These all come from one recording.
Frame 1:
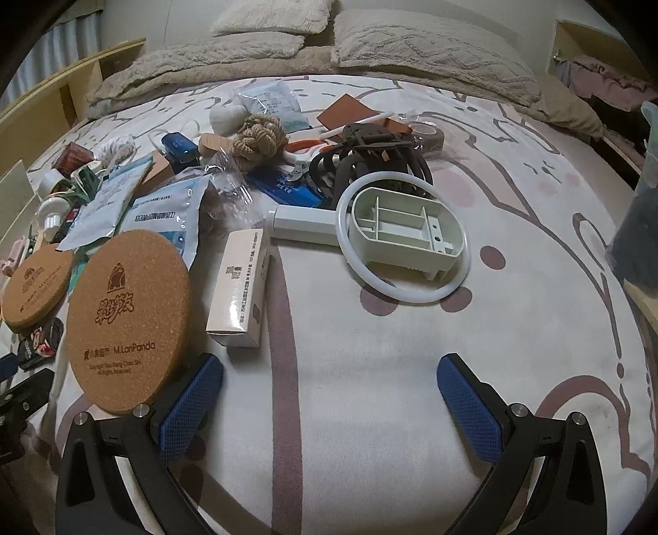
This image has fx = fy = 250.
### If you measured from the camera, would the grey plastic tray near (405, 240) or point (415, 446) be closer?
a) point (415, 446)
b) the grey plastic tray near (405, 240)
a

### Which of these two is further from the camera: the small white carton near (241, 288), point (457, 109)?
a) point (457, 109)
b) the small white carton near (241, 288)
a

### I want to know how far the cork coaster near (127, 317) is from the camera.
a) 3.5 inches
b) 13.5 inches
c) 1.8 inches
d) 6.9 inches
a

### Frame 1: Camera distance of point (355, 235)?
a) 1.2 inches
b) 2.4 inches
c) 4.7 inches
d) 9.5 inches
c

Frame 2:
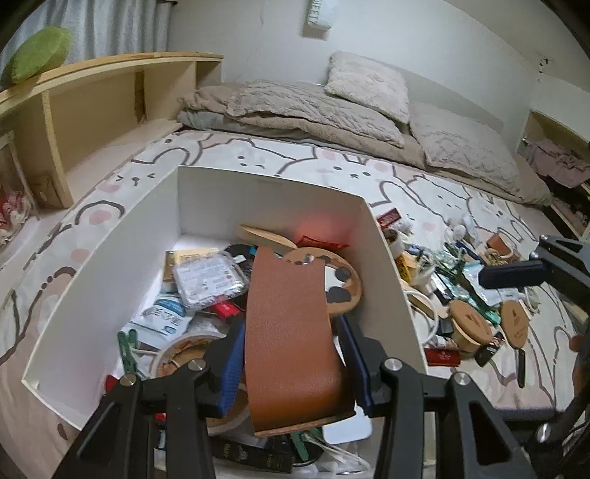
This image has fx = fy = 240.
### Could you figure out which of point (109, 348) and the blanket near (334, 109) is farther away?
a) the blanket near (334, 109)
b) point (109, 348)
a

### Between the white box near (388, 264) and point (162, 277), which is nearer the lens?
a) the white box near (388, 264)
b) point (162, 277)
a

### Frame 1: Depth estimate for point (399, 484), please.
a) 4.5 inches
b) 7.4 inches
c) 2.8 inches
c

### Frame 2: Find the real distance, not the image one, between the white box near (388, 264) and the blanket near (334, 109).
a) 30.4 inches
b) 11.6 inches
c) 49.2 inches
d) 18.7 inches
a

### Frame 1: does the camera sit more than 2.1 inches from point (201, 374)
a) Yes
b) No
a

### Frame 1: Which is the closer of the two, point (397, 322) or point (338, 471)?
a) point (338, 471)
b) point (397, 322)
a

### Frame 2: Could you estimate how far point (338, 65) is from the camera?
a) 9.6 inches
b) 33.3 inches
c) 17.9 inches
b

